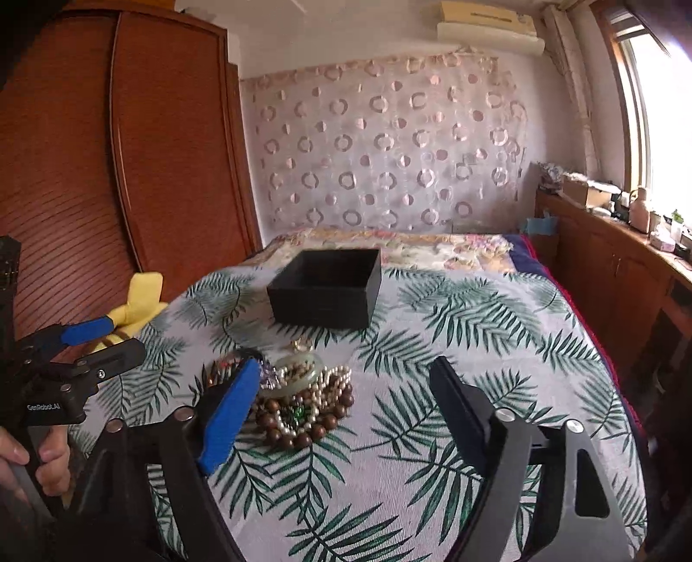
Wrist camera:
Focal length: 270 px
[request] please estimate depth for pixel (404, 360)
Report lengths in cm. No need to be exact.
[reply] 27
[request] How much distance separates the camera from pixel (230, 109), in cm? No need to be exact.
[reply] 110
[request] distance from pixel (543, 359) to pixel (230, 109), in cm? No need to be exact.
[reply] 162
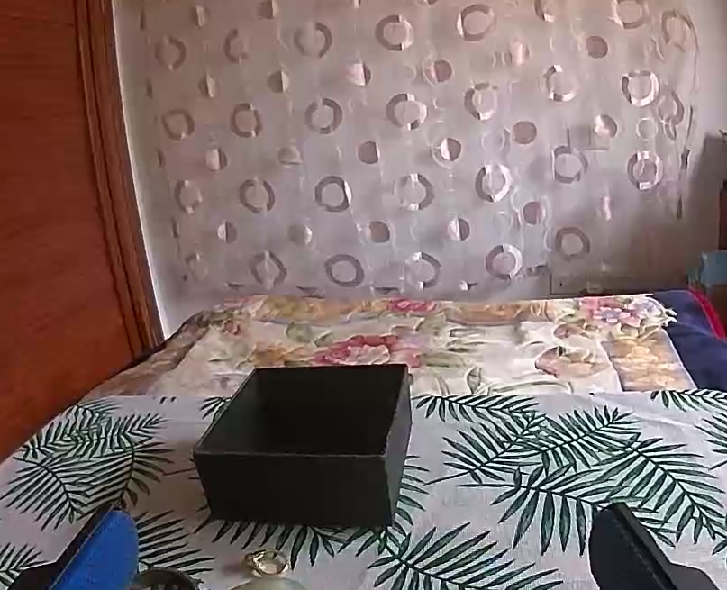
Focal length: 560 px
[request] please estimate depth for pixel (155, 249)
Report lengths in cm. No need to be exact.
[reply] 242
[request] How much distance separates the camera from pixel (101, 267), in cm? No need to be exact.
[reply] 134
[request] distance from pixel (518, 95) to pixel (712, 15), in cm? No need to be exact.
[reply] 93
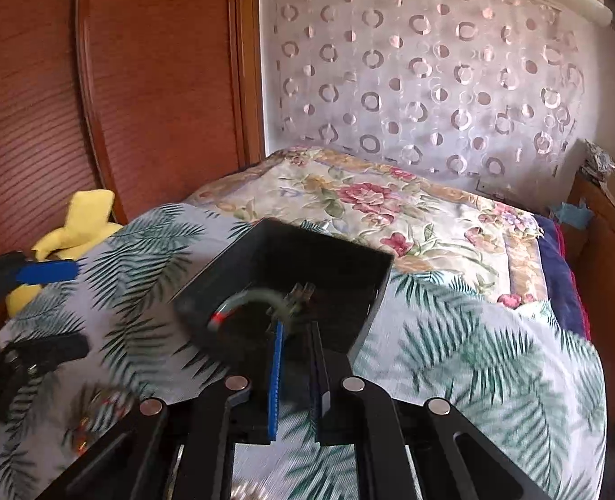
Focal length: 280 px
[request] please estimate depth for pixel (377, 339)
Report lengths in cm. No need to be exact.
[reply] 22
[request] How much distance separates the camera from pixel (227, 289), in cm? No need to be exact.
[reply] 23
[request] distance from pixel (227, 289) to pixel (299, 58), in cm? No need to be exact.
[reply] 211
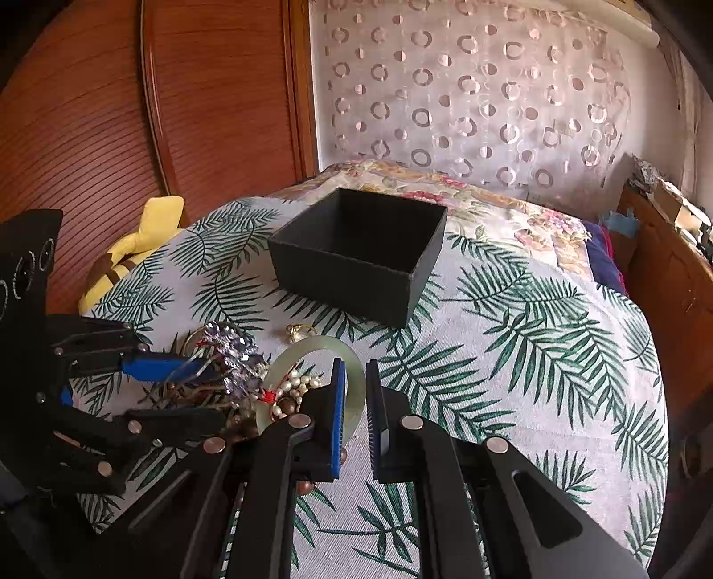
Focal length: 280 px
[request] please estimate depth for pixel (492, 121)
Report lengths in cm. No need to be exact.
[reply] 140
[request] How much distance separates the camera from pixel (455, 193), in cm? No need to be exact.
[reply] 114
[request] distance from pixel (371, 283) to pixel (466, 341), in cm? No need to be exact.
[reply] 9
